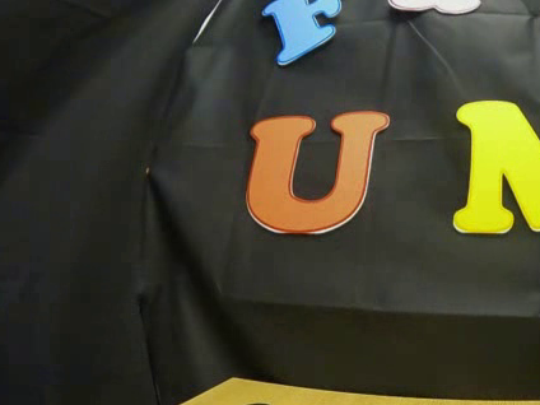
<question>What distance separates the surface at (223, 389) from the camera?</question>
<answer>About 28.1 in.</answer>
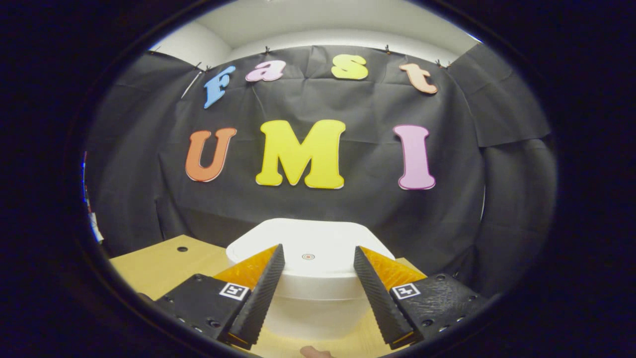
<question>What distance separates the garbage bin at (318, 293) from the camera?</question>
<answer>About 5.1 in.</answer>
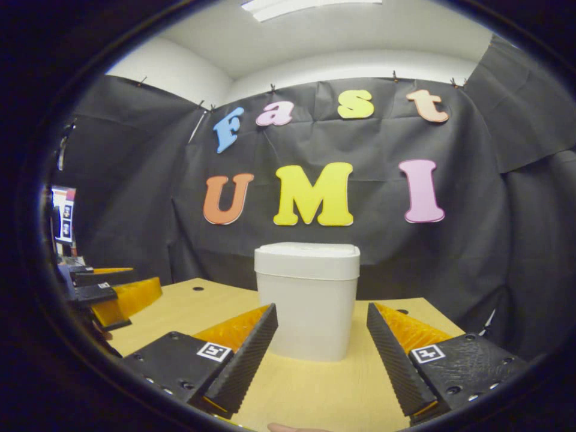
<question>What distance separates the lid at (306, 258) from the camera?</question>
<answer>About 12.5 in.</answer>
